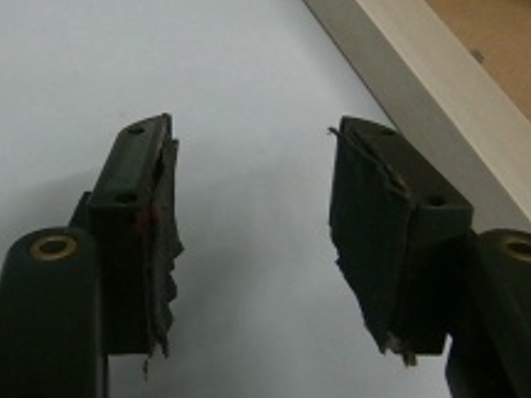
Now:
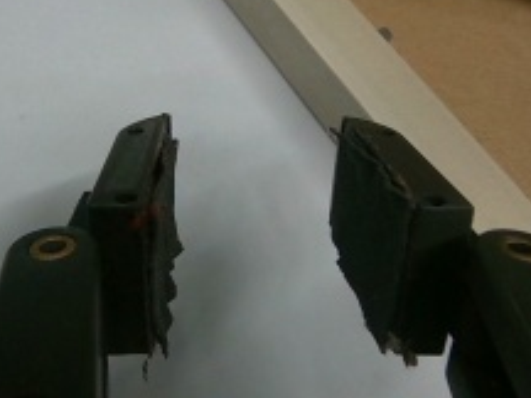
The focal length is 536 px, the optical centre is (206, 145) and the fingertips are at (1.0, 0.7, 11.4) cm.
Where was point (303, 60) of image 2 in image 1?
[395, 77]
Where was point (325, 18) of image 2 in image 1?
[419, 37]
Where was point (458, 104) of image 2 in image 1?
out of view
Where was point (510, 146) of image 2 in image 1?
out of view
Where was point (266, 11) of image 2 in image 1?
[359, 27]
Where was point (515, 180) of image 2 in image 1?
out of view
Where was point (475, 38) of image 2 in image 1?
out of view
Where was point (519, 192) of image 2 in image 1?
out of view
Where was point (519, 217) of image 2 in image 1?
out of view
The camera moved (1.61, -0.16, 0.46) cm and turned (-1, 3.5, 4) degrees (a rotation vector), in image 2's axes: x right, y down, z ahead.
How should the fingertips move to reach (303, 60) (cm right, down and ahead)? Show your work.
Same point in image 1: (395, 77)
Lens distortion: small
Without the rotation = (395, 77) rotated by (1, -3.5, -4) degrees = (354, 57)
Shift in x = 354 - 303 = 51 px
Pixels from centre = 354 - 206 = 148 px
Depth = (focal length * move right - pixels from centre * move ahead) / shift = (536 * 1.61 - 148 * 0.46) / 51 = (862.96 - 68.08) / 51 = 794.88 / 51 = 15.6 cm
Right of the camera = (x - centre x) * depth / focal length = (303 - 206) * 15.6 / 536 = 2.8 cm
Down from the camera = (y - centre y) * depth / focal length = (60 - 145) * 15.6 / 536 = -2.5 cm
From the fingertips = (right, down, depth) - fingertips = (2.8, -2.5, 15.6) - (1.0, 0.7, 11.4) = (1.8, -3.2, 4.2) cm
Would closing now pinch that exact spot? no
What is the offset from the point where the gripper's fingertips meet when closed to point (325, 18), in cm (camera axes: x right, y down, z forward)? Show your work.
Same point in image 1: (419, 37)
Lens distortion: small
Without the rotation = (419, 37) rotated by (1, -3.5, -4) degrees = (375, 16)
Shift in x = 375 - 325 = 50 px
Pixels from centre = 375 - 206 = 169 px
Depth = (focal length * move right - pixels from centre * move ahead) / shift = (536 * 1.61 - 169 * 0.46) / 50 = (862.96 - 77.74) / 50 = 785.22 / 50 = 15.7 cm
Right of the camera = (x - centre x) * depth / focal length = (325 - 206) * 15.7 / 536 = 3.5 cm
Down from the camera = (y - centre y) * depth / focal length = (18 - 145) * 15.7 / 536 = -3.7 cm
From the fingertips = (right, down, depth) - fingertips = (3.5, -3.7, 15.7) - (1.0, 0.7, 11.4) = (2.5, -4.4, 4.3) cm
Would closing now pinch that exact spot? no
